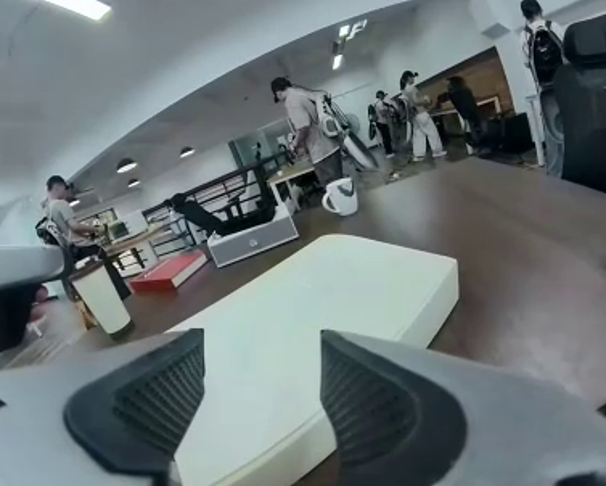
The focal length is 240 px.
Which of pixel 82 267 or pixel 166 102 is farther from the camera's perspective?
pixel 166 102

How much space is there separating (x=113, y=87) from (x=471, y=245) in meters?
4.01

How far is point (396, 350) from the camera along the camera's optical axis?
0.09 m

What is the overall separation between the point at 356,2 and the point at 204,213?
292.8 centimetres

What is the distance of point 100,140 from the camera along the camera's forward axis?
2.60 meters

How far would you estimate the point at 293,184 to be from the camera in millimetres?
4154

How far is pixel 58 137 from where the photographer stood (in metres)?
2.46

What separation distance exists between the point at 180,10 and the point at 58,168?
3309 millimetres

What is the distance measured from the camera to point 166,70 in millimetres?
2243

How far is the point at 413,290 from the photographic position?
0.785 feet

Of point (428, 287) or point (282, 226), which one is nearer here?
point (428, 287)

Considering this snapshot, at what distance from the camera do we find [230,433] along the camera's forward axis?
15.4 centimetres

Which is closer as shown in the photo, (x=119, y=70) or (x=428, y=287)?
(x=428, y=287)

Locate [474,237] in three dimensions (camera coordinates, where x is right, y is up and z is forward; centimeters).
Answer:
(28.4, 0.3, 37.1)

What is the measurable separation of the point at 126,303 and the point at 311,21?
3056 millimetres

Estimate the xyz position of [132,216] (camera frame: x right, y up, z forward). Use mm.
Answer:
(-1943, 267, 2332)

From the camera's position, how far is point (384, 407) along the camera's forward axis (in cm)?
7.8

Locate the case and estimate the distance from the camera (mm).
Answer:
(336, 290), 282 mm
